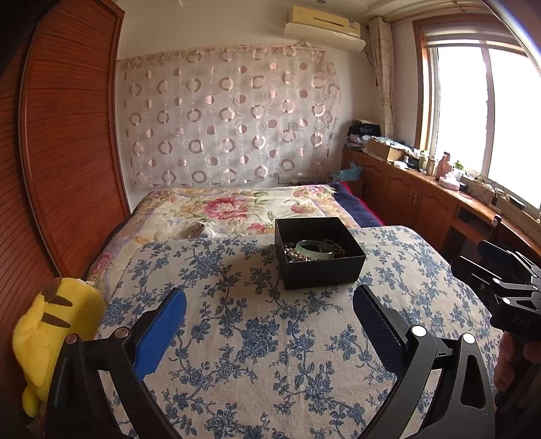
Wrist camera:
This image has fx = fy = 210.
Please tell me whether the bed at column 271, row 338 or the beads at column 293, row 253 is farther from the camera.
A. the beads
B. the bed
A
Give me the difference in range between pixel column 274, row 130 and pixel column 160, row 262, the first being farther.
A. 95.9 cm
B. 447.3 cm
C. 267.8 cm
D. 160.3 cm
D
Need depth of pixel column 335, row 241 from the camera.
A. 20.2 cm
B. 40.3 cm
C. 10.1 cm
B
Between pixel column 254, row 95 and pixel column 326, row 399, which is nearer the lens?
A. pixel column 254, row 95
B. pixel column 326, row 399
B
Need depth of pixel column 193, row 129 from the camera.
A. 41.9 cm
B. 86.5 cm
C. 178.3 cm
C
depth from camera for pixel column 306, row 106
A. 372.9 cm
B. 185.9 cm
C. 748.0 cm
B
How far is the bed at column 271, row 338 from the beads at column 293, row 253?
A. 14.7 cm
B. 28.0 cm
A
